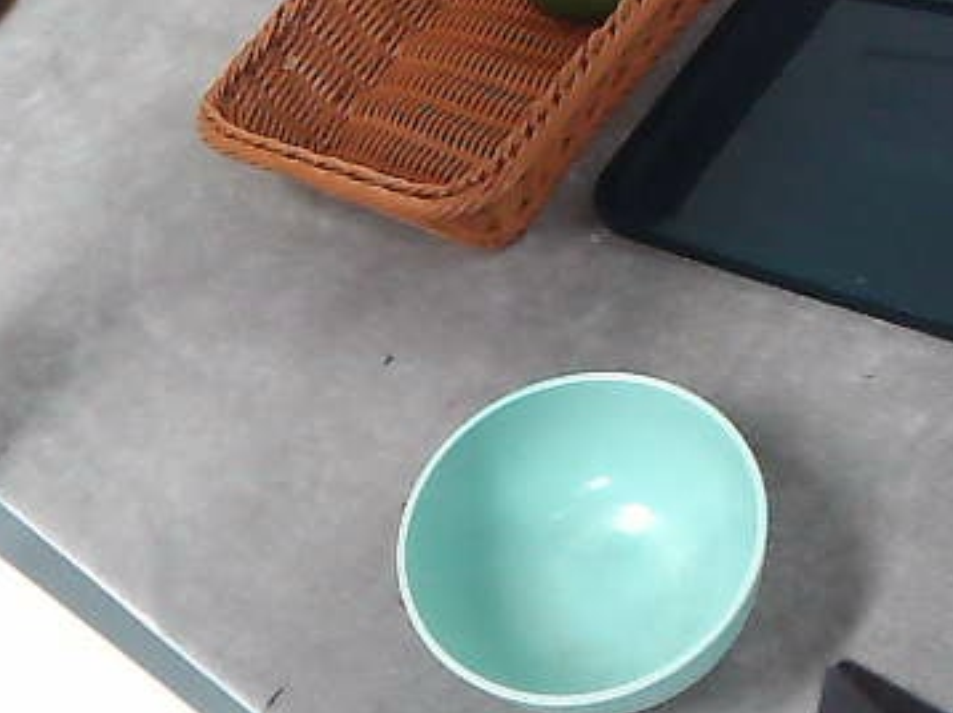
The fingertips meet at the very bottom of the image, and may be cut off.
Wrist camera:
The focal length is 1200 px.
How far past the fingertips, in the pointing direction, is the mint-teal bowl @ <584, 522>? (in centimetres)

29 centimeters

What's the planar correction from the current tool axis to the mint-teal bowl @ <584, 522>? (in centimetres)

8 centimeters right, 12 centimeters down

